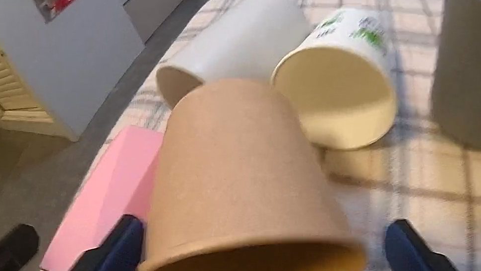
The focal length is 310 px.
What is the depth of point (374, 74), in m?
0.148
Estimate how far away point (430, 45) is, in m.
0.231
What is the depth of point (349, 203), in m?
0.163
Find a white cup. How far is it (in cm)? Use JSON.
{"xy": [251, 37], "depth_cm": 17.9}
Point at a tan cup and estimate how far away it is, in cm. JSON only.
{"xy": [248, 233], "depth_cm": 7.7}
